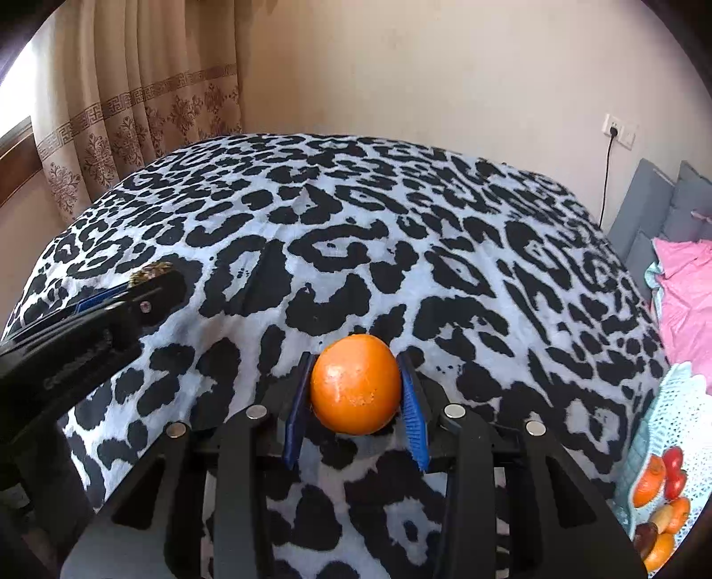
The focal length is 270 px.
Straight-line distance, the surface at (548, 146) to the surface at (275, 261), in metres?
1.069 m.
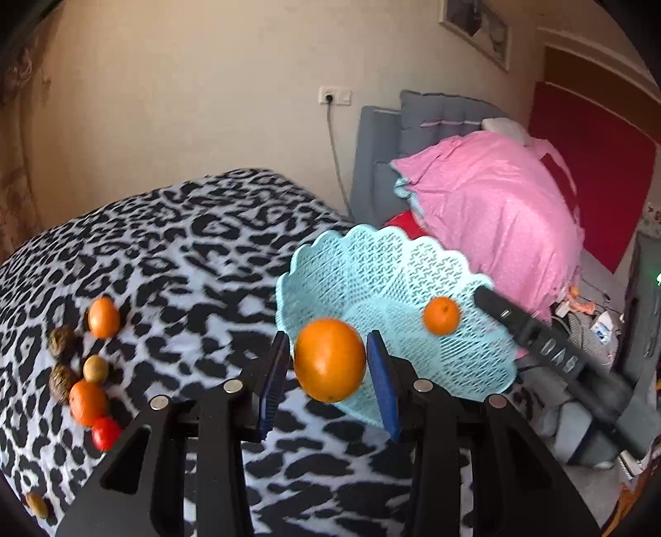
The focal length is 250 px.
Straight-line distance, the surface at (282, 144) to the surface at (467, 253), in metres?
0.933 m.
